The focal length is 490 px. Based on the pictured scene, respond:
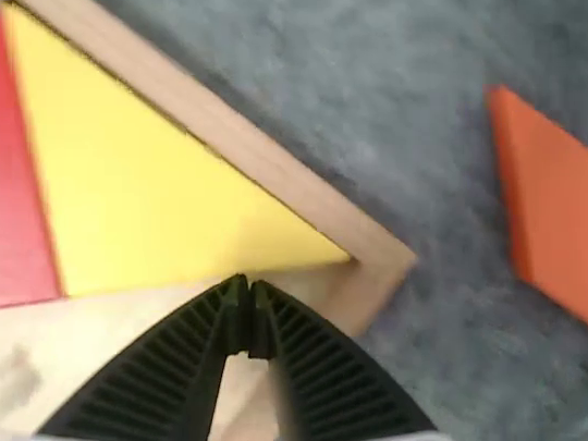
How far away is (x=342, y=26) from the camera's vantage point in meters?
0.128

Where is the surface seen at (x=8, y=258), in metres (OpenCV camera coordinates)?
(-0.073, 0.010, 0.124)

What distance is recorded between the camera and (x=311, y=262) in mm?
130

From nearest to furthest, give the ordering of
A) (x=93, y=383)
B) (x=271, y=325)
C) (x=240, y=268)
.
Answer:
(x=93, y=383), (x=271, y=325), (x=240, y=268)

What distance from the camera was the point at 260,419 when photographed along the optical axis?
0.133 metres

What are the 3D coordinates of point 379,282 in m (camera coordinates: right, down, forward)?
(0.022, 0.016, 0.128)

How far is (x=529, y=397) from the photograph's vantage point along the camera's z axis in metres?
0.141

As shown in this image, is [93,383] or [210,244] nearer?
[93,383]

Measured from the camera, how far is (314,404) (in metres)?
0.088

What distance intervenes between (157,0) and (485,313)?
0.121 m

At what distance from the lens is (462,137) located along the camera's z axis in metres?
0.133

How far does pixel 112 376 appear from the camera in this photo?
9.0 centimetres

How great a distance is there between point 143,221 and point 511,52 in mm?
106

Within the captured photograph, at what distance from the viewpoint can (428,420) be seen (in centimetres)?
8.3

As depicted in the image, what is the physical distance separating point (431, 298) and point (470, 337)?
16mm

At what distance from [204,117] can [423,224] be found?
2.55 inches

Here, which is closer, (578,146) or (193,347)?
(193,347)

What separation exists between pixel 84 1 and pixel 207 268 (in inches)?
2.81

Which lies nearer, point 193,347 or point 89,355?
point 193,347

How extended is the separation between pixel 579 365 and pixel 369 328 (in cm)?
6.1

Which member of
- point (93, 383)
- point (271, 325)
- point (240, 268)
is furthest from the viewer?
point (240, 268)

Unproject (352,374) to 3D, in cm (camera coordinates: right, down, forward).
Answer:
(1.1, 2.9, 9.5)

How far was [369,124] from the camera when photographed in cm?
13.1
